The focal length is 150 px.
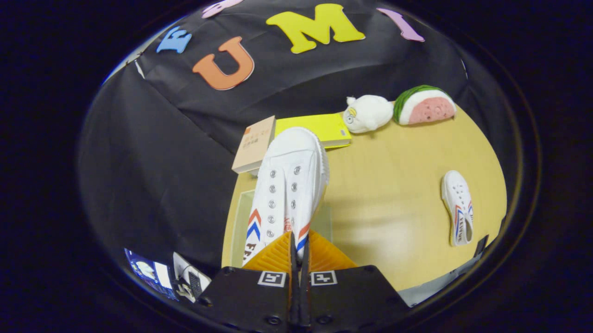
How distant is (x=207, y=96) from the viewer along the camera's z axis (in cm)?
61.7

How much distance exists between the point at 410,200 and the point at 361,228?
0.517ft

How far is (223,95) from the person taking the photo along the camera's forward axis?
0.63 m

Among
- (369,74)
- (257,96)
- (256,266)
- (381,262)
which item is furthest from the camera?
(257,96)

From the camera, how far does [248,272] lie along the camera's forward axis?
64mm

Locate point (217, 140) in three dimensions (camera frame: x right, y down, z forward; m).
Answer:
(-0.560, -0.225, 0.875)

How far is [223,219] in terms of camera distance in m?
0.88

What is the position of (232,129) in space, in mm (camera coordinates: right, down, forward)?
(-426, -291, 829)

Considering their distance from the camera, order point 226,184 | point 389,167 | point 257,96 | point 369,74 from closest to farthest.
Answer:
point 389,167 < point 369,74 < point 257,96 < point 226,184

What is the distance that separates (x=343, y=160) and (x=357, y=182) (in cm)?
10.8

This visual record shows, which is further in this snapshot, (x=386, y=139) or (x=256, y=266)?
(x=386, y=139)

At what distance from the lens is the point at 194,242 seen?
0.67m

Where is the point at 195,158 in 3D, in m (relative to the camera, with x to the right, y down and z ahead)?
(-0.660, -0.083, 0.761)

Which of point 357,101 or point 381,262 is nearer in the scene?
point 381,262

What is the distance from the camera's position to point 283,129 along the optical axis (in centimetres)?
51.9

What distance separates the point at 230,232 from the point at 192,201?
0.46 metres

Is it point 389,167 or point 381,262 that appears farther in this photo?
point 389,167

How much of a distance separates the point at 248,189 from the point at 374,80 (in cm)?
81.4

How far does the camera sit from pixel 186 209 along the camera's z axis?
684 millimetres

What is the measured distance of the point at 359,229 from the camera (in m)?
0.34

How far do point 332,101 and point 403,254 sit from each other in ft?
2.50

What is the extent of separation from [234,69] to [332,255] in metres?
0.84

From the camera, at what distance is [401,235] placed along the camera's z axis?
26.5 cm
